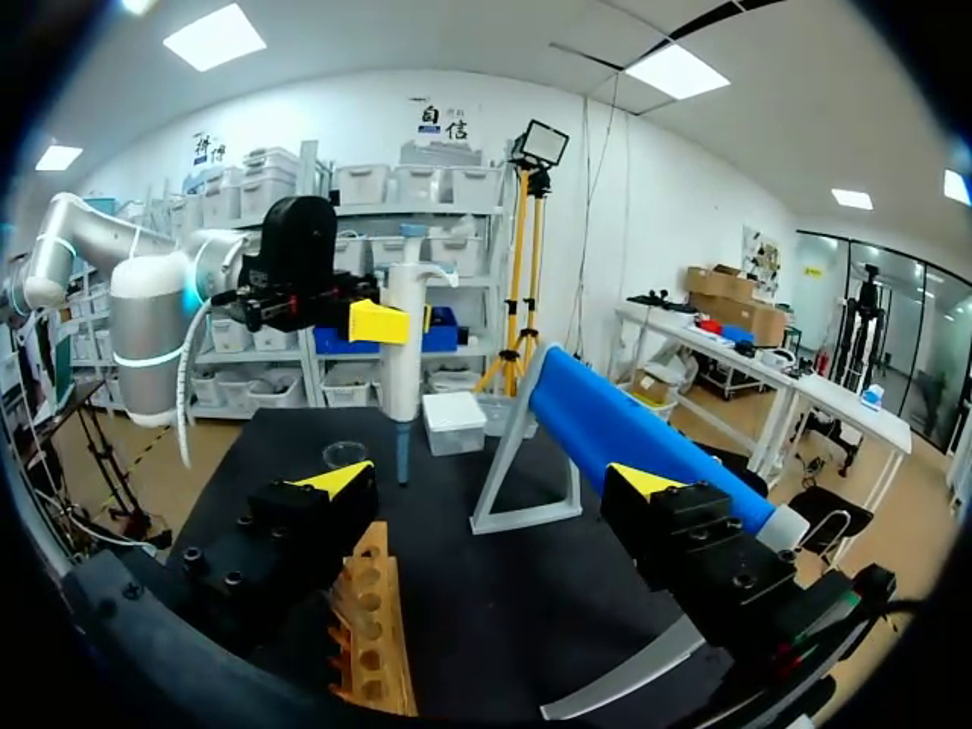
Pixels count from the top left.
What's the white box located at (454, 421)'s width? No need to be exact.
0.11 m
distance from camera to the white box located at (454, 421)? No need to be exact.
0.56 m
